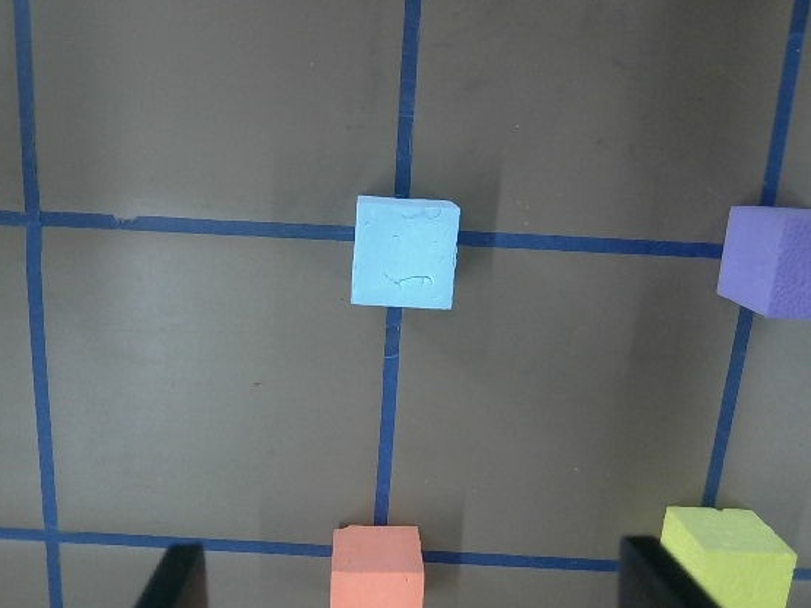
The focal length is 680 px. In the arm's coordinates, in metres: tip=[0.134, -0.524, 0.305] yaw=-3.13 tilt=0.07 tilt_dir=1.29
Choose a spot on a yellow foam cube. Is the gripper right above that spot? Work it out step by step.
Yellow foam cube: pixel (732, 554)
Going straight down, the gripper lands at: (385, 315)
Offset right in the image ≈ 0.219 m
Offset up in the image ≈ -0.152 m
Image right, in the arm's axes = (cos(yaw), sin(yaw)) = (cos(-3.13), sin(-3.13)) = (-1.000, -0.012)
Image up, in the arm's axes = (-sin(yaw), cos(yaw)) = (0.012, -1.000)
Move = offset right × image right + offset up × image up = 0.219 × (-1.000, -0.012) + (-0.152) × (0.012, -1.000) = (-0.221, 0.149) m
Target = tip + move = (0.134, -0.524) + (-0.221, 0.149) = (-0.087, -0.375) m
Length of the move = √((-0.221)² + 0.149²) = 0.267 m
Lined up (within 0.02 m)? 0.267 ≥ 0.02, so no
